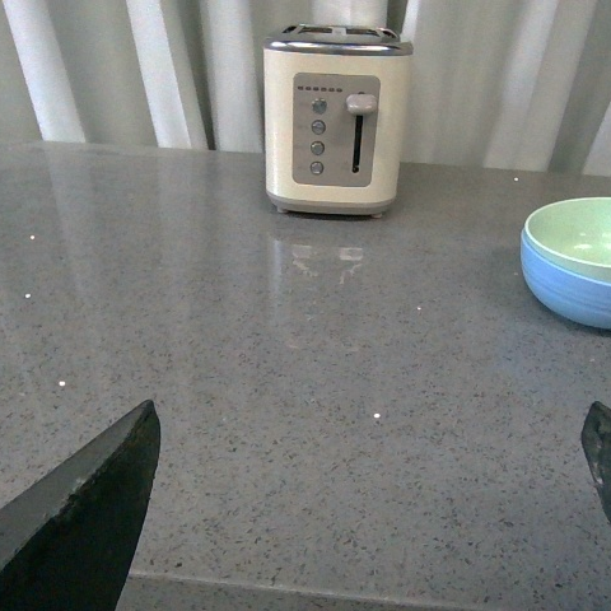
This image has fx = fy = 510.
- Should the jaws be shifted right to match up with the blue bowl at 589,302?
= yes
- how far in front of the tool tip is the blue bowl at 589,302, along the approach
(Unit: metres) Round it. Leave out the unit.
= 0.25
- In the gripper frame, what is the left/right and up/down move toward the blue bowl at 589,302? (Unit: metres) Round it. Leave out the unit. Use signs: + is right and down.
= 0.19, 0.11
